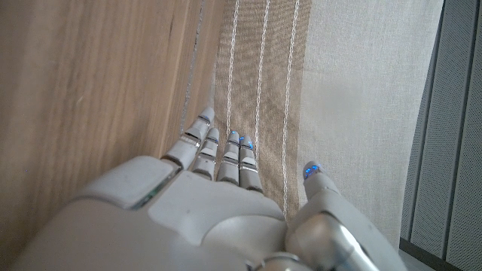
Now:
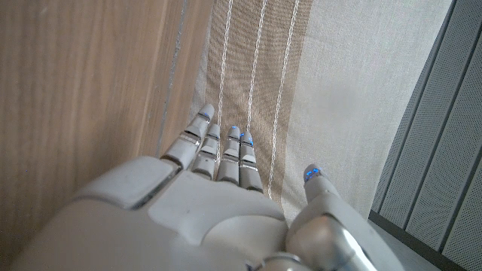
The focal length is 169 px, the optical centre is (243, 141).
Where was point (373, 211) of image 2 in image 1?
[403, 238]
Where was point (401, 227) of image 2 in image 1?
[440, 257]
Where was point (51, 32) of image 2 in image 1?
[84, 115]
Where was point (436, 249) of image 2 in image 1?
out of view
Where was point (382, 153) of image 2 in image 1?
[400, 174]
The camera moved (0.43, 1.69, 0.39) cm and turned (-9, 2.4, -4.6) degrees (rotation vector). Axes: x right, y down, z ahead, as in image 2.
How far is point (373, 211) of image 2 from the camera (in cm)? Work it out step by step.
Match in image 1: (403, 238)
Lens distortion: small, but non-square pixels can throw off triangulation
Depth by eye ≈ 133.2 cm
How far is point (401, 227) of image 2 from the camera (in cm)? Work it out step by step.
Match in image 1: (440, 257)
Lens distortion: small, but non-square pixels can throw off triangulation
Depth by eye ≈ 113.4 cm
